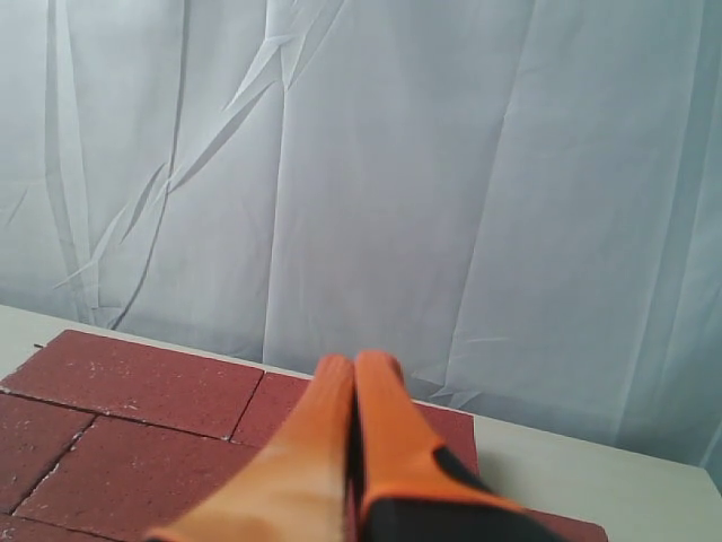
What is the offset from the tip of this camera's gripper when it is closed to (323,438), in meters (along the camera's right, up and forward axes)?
(-0.005, 0.004, -0.038)

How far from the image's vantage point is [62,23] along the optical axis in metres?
0.659

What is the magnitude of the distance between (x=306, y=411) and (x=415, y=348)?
0.641 metres

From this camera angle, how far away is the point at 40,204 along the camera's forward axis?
0.758 meters

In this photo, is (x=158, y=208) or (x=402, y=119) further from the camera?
(x=158, y=208)

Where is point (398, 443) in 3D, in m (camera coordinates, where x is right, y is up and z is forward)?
(0.006, -0.029, 0.081)

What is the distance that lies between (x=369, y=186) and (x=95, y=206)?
0.372 metres

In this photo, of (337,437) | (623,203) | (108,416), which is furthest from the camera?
(623,203)

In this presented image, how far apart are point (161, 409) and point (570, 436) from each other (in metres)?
0.497

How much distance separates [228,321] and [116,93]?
12.61 inches

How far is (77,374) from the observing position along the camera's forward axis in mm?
578

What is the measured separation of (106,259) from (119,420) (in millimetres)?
308

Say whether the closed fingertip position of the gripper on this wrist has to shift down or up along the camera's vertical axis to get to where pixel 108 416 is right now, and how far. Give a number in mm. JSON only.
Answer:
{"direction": "down", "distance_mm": 128}

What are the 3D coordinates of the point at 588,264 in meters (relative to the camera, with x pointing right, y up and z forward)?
(0.259, -0.020, 0.633)

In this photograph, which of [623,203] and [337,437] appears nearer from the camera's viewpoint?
[337,437]

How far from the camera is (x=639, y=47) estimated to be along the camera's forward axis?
0.547m

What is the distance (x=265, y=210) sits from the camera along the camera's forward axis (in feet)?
2.270

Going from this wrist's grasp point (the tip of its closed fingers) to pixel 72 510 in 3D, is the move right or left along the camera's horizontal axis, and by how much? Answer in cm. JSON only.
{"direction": "left", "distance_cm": 21.8}

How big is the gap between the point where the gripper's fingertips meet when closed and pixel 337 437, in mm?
38

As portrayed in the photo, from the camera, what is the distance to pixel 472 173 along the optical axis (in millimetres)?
623

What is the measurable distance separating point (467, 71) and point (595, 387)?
40.8 cm

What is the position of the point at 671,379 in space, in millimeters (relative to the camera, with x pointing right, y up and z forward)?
(368, -157, 663)

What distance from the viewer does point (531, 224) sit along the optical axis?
63.0 cm

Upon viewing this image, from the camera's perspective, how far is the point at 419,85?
1.969ft

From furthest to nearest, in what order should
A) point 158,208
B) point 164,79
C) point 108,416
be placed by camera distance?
point 158,208, point 164,79, point 108,416

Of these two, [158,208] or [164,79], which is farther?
[158,208]

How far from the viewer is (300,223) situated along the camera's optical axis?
0.687m
